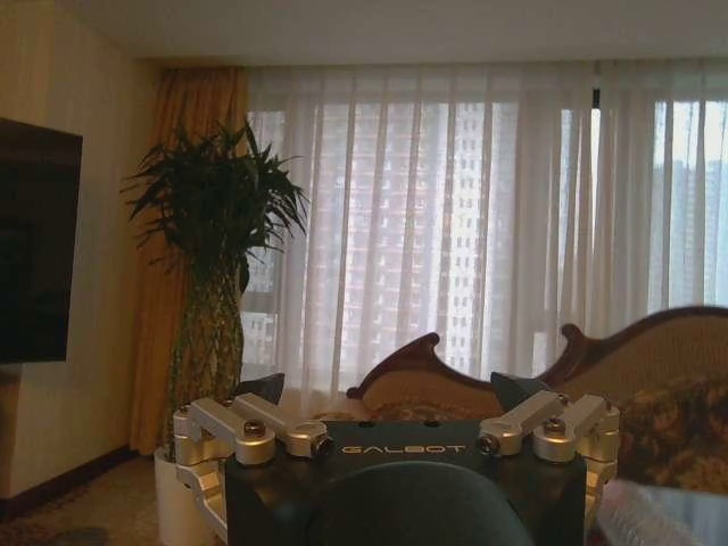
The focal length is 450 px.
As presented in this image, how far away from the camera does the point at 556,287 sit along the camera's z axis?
90.60 inches

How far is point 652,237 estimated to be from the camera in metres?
2.25

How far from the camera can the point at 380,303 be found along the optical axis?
2.44 metres

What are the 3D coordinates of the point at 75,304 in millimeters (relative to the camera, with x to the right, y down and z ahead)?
(-1346, 128, 2090)

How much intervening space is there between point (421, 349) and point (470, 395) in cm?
26.1

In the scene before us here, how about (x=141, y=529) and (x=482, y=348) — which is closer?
(x=141, y=529)

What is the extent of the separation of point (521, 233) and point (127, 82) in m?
2.18

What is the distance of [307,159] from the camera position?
8.370 feet

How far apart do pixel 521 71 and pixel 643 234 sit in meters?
1.06

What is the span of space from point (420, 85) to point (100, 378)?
228.7 cm

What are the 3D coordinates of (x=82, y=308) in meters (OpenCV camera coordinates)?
(-1.341, 0.153, 2.132)

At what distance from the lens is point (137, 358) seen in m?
2.50

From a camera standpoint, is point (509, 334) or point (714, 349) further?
point (509, 334)

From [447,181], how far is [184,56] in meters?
1.51

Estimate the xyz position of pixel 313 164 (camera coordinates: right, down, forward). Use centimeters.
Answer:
(-28.1, -63.9, 254.0)

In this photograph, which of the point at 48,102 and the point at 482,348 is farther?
the point at 482,348

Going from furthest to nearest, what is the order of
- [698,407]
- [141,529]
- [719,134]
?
[719,134] → [141,529] → [698,407]

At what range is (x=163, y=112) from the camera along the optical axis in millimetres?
2505

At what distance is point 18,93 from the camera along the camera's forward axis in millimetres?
1854

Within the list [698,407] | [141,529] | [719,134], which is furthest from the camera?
[719,134]

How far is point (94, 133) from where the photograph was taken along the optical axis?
2112mm

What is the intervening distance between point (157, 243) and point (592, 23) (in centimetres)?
232.2

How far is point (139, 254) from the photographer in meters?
2.49
